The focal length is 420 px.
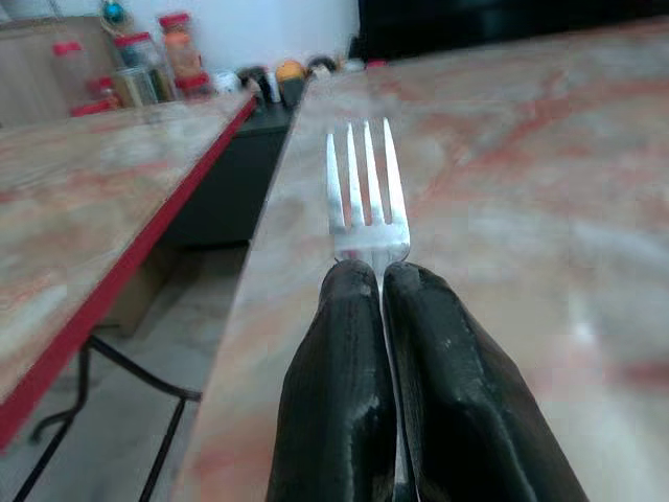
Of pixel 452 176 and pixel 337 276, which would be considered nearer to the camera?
pixel 337 276

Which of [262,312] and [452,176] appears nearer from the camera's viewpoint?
[262,312]

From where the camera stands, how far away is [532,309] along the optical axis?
0.211 m

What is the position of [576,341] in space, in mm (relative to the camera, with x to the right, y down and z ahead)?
(109, 41, 190)

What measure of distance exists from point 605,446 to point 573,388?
25mm

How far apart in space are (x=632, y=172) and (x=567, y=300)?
0.169 m

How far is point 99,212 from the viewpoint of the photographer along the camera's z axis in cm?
41.0

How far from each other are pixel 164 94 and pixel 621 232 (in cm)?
126.3

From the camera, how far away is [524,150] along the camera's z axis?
0.377m

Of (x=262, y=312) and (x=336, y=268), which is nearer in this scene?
(x=336, y=268)

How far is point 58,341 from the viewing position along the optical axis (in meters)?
0.256

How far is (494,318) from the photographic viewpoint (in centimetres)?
21.0

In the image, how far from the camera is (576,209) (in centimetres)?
28.1

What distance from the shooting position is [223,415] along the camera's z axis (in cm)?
18.8

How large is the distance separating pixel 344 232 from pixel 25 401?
0.217 meters

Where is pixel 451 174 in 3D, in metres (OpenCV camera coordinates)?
(0.098, -0.063, 0.357)

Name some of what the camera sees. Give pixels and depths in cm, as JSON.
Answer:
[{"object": "silver fork", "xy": [371, 241], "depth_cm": 12.2}]

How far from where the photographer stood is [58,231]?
15.15 inches
